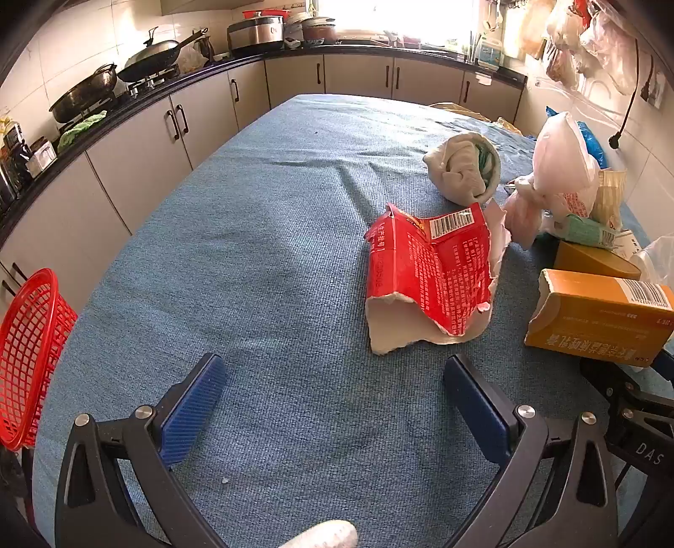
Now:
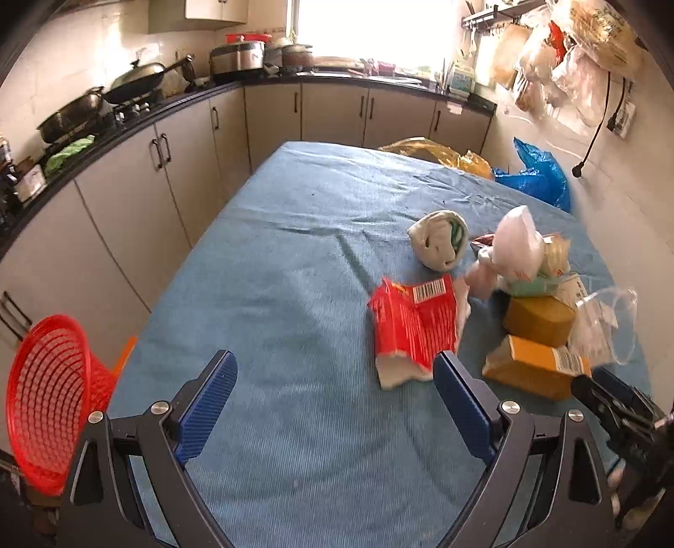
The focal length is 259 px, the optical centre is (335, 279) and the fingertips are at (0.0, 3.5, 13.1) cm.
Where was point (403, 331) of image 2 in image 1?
[411, 268]
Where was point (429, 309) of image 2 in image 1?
[452, 246]
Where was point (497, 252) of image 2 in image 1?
[541, 173]
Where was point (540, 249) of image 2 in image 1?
[595, 175]
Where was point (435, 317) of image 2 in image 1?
[460, 255]
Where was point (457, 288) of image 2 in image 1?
[490, 215]
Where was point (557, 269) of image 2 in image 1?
[612, 215]
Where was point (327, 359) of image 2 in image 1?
[299, 305]
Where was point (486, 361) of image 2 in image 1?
[532, 325]
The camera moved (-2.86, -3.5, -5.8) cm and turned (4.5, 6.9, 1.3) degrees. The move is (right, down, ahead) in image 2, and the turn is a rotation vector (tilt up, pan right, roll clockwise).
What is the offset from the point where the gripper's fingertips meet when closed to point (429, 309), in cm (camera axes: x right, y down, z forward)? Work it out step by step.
Same point in image 1: (452, 246)
Lens distortion: too large to triangulate
Depth ≈ 20.6 cm
Right of the camera ≈ 7.9 cm
Down from the camera ≈ 2.6 cm
From the fingertips = (right, down, depth) − fingertips = (7.9, 2.6, 20.6) − (0.0, 3.5, 13.1) = (7.9, -0.9, 7.5) cm
Would the fingertips close on that exact spot? no
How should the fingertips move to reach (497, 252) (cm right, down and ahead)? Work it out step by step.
Same point in image 1: (541, 173)
Lens distortion: too large to triangulate
Depth ≈ 18.4 cm
Right of the camera ≈ 13.5 cm
Down from the camera ≈ -2.2 cm
From the fingertips = (right, down, depth) − fingertips = (13.5, -2.2, 18.4) − (0.0, 3.5, 13.1) = (13.5, -5.7, 5.3) cm
Would the fingertips close on that exact spot? no
